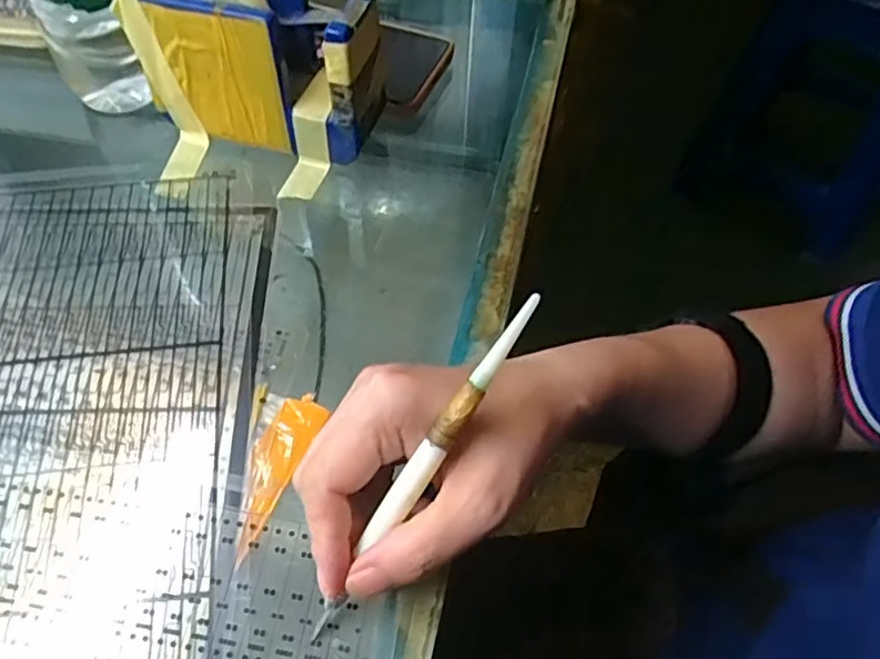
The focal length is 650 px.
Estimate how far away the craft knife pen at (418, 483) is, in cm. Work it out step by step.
Edges: (534, 292), (312, 637)
True size across the view ~ 14.7 cm
Size in pixels = sqrt((534 - 312)**2 + (637 - 292)**2) = 410 px
Distance from the camera = focal length * true size / size in pixels = 650 * 14.7 / 410 = 23.3 cm
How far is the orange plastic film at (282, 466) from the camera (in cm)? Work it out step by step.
Edges: (326, 408), (236, 565)
True size across the view ~ 7.9 cm
Size in pixels = sqrt((326 - 236)**2 + (565 - 408)**2) = 181 px
Distance from the camera = focal length * true size / size in pixels = 650 * 7.9 / 181 = 28.4 cm
